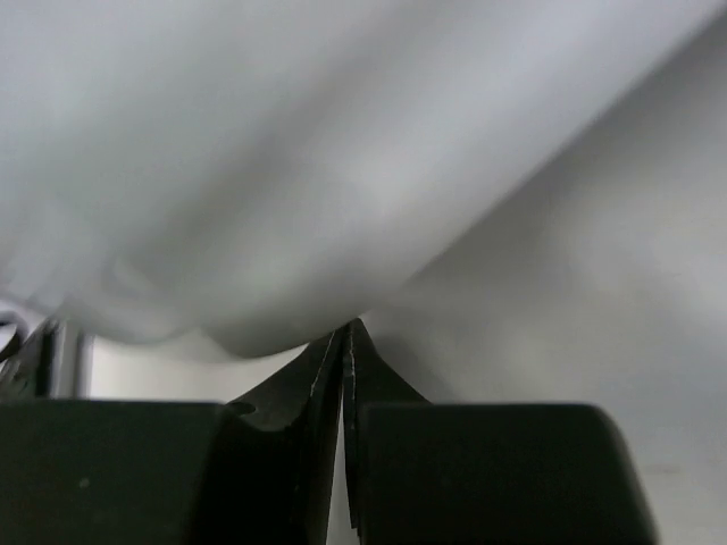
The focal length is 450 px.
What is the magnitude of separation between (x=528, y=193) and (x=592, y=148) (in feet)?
0.07

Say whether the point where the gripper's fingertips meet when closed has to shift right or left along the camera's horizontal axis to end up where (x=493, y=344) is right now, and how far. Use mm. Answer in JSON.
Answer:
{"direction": "right", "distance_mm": 42}

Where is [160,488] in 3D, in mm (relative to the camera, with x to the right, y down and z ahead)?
(-14, 14, 30)

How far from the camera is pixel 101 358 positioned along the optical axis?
10.71 inches

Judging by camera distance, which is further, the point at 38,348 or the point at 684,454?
the point at 38,348

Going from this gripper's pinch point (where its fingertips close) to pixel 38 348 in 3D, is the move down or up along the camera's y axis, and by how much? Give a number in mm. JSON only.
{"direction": "down", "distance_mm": 34}

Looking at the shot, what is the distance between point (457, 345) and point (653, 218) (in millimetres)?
59

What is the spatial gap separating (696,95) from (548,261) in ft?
0.18

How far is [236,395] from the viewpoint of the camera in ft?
0.59

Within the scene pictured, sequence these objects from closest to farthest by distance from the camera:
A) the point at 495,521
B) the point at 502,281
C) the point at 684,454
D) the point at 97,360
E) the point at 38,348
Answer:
the point at 495,521
the point at 684,454
the point at 502,281
the point at 97,360
the point at 38,348

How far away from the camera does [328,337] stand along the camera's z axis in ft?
0.40

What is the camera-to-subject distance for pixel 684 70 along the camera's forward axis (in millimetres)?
115

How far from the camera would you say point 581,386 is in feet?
0.34

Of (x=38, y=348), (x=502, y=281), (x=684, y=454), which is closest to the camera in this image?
(x=684, y=454)

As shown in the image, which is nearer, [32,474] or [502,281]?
[32,474]

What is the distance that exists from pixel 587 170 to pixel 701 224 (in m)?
0.03

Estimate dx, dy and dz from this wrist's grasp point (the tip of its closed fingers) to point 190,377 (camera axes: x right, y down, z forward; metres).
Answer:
(-0.074, 0.029, 0.055)

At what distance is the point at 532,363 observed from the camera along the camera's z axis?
113mm

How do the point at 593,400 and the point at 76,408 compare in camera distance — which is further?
the point at 593,400

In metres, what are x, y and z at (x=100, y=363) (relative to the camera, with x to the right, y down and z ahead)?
(-0.161, 0.052, 0.270)

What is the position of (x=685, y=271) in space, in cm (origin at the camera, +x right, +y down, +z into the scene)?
(7.3, -0.2, 9.9)

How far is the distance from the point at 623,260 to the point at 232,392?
148 millimetres

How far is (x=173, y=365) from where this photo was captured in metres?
0.22

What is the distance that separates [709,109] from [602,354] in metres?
0.07

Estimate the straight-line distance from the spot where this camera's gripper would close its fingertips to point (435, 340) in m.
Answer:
0.03

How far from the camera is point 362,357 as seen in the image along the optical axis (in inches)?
4.16

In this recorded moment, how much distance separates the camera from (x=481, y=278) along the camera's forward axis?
13.0 cm
